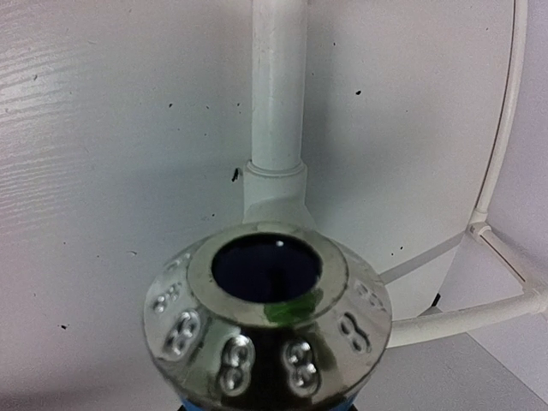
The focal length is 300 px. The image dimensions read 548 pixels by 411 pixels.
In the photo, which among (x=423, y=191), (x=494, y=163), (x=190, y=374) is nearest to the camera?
(x=190, y=374)

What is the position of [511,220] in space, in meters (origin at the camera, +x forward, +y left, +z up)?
(0.365, -0.396, -0.023)

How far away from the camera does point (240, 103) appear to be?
147mm

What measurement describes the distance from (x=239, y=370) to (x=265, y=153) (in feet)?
0.33

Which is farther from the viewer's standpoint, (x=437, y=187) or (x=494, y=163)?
(x=494, y=163)

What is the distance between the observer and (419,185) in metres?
0.27

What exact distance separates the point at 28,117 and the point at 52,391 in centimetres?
21.7

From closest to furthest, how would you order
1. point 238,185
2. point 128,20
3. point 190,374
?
1. point 190,374
2. point 128,20
3. point 238,185

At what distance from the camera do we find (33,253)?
123mm

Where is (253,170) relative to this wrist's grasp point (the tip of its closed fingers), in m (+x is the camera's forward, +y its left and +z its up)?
(0.051, 0.009, 0.069)

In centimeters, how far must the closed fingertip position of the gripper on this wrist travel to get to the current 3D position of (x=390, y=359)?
44.2

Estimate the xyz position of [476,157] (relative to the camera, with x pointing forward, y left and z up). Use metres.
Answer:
(0.317, -0.274, 0.064)

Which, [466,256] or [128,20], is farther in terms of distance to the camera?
[466,256]

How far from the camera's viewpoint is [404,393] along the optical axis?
36.7 cm

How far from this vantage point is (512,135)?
13.29 inches

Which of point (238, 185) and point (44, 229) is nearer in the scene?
point (44, 229)

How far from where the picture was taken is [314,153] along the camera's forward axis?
0.18m

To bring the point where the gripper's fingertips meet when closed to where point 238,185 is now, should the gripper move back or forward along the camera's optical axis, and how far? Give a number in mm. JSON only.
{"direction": "forward", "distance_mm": 75}

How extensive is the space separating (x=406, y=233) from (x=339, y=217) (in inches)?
4.65

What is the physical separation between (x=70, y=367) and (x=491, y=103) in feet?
1.70

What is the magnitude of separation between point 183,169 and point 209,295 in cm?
8.8

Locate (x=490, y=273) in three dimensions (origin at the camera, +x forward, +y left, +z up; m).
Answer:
(0.410, -0.394, -0.119)

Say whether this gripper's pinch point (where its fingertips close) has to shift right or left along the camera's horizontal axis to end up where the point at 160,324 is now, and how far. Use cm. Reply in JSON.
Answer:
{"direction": "left", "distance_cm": 3.2}

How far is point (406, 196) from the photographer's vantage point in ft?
0.86

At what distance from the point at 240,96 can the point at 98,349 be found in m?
0.19

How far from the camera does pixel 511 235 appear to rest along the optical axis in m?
0.37

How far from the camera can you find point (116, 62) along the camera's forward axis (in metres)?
0.11
